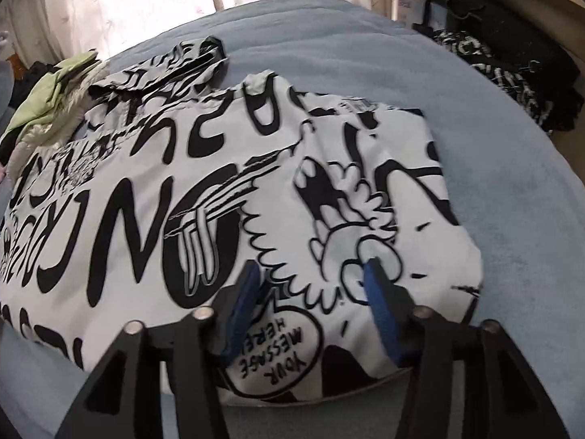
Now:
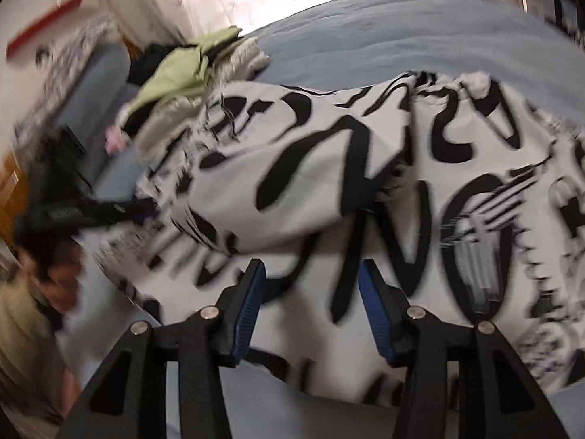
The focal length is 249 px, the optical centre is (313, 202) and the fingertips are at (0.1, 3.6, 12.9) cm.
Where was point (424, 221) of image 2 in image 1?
[157, 215]
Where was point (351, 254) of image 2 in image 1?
[100, 246]
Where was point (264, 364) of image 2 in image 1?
[57, 344]
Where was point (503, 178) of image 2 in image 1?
[240, 167]
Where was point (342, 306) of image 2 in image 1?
[98, 292]
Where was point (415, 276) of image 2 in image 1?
[143, 264]
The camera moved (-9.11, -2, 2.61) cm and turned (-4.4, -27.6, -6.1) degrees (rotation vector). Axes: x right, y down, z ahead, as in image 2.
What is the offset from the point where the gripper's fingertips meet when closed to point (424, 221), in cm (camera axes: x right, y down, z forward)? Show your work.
Match in image 1: (157, 215)
Lens distortion: too large to triangulate
Estimated depth: about 13.0 cm
Right of the camera: about 6.3 cm
Down from the camera: about 1.1 cm
Offset = (right, down, depth) - fingertips = (6.3, 1.1, 13.0) - (0.1, 3.6, 12.9) = (6.2, -2.5, 0.1) cm
Between the fingers? no
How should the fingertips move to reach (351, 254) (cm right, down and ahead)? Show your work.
Match in image 1: (100, 246)
Lens distortion: too large to triangulate
Estimated depth: about 13.5 cm
Right of the camera = (x - centre x) * depth / focal length = (351 - 313) * 13.5 / 249 = 2.1 cm
Down from the camera = (y - centre y) * depth / focal length = (254 - 202) * 13.5 / 249 = 2.8 cm
Offset = (right, down, depth) - fingertips = (2.1, 2.8, 13.5) - (0.1, 3.6, 12.9) = (2.0, -0.8, 0.6) cm
Between the fingers? maybe
